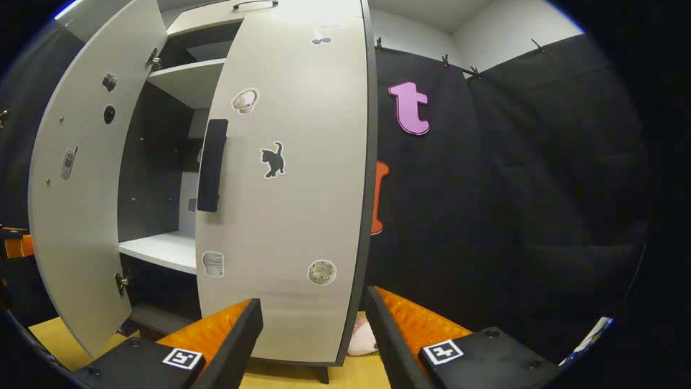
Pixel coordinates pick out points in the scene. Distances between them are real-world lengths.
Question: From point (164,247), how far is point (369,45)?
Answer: 0.632 m

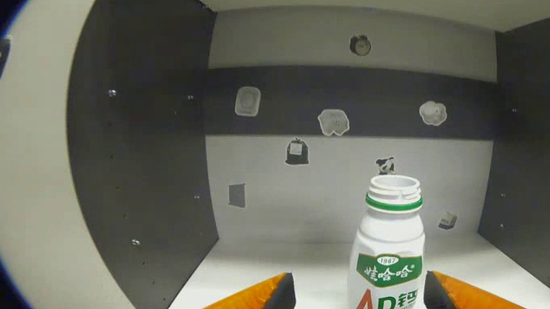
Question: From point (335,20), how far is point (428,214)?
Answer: 0.417 m

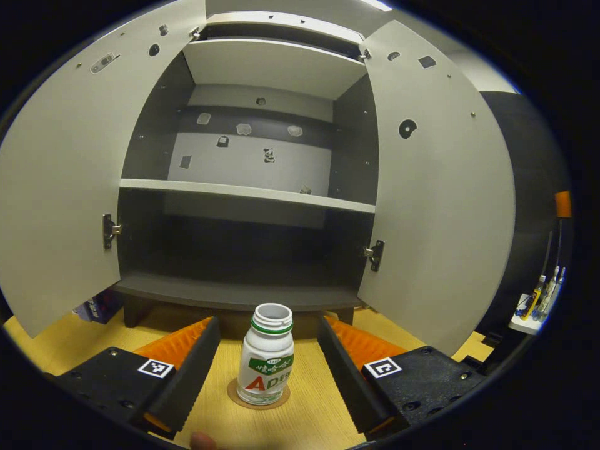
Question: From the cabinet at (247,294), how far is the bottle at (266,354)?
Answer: 0.195 m

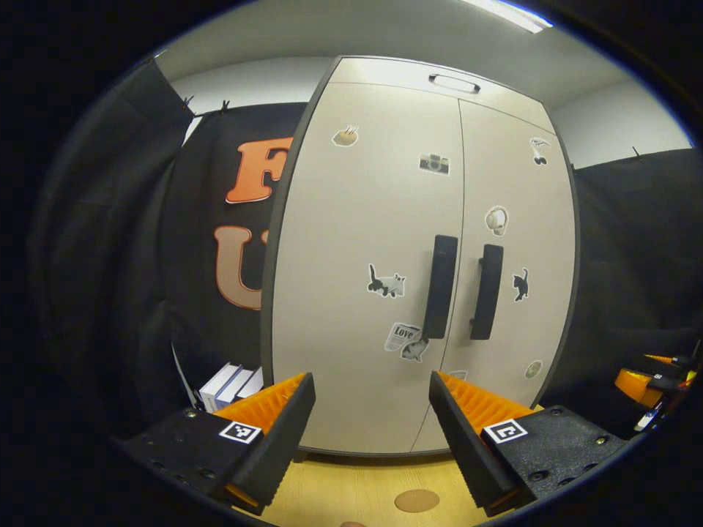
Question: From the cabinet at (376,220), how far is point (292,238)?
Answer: 0.113 m

